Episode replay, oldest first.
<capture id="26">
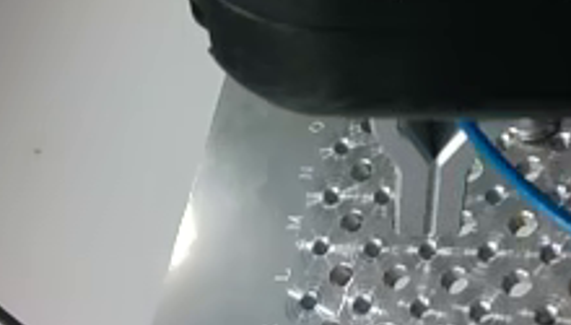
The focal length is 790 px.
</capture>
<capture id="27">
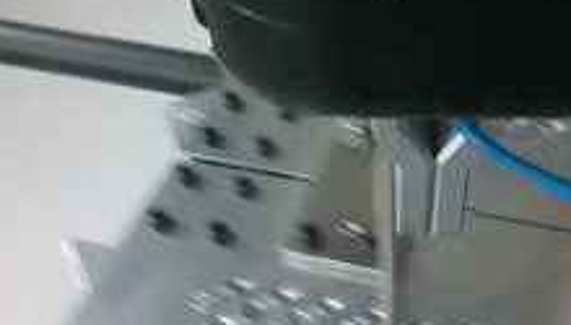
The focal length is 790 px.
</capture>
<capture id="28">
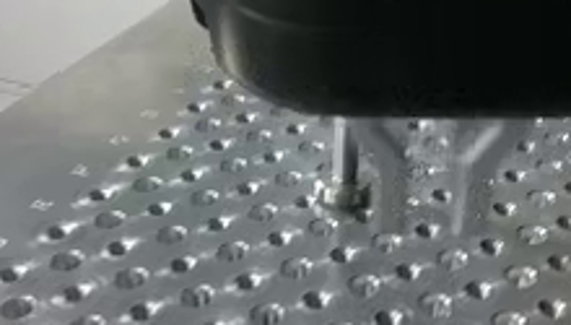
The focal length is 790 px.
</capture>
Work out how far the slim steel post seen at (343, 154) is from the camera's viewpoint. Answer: About 9.6 inches
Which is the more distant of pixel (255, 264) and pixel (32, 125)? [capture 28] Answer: Pixel (32, 125)
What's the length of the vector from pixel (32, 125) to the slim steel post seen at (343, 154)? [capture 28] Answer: About 4.6 inches
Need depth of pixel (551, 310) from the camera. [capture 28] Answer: About 8.2 inches
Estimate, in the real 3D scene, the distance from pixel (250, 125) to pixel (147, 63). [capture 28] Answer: About 2.7 inches
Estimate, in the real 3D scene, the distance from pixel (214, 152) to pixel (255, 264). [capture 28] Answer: About 2.4 inches
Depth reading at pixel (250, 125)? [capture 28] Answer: About 11.3 inches
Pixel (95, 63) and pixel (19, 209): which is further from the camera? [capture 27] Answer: Pixel (19, 209)
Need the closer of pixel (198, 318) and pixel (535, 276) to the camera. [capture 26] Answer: Pixel (535, 276)
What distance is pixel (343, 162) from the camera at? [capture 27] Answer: About 15.3 inches
